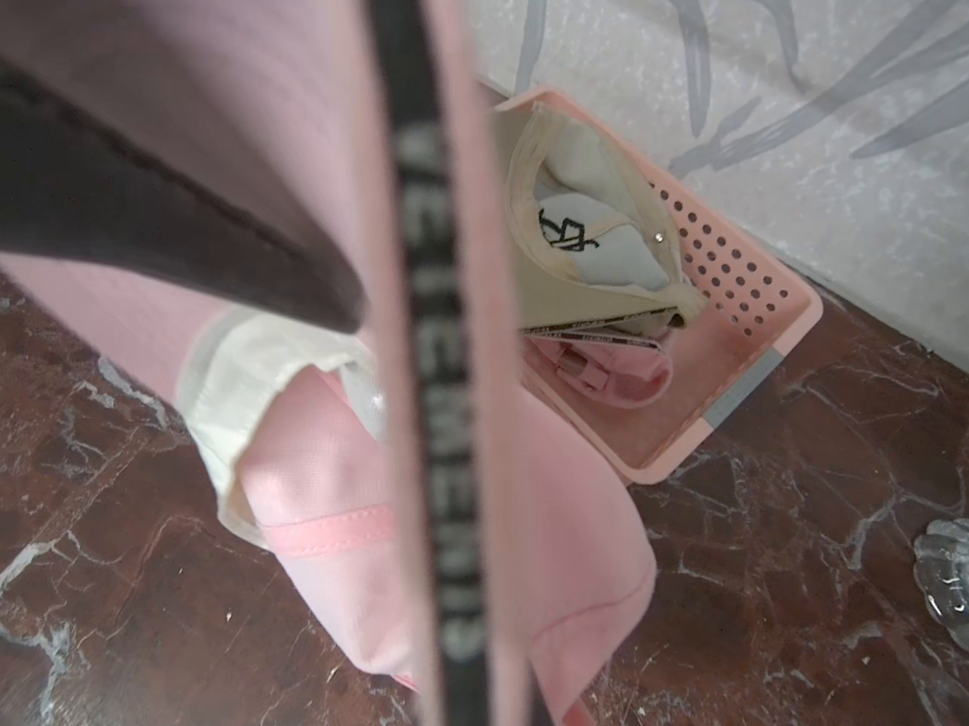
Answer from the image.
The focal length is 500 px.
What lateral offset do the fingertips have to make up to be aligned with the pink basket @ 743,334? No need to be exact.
right: 22 cm
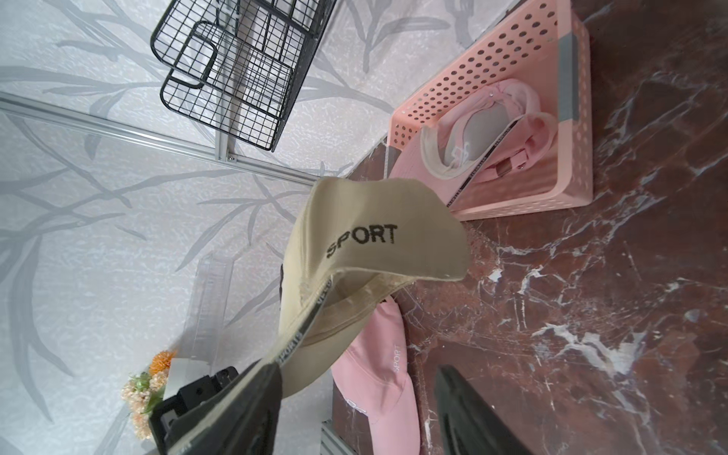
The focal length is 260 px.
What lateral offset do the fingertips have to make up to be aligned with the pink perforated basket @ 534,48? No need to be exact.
right: 22 cm
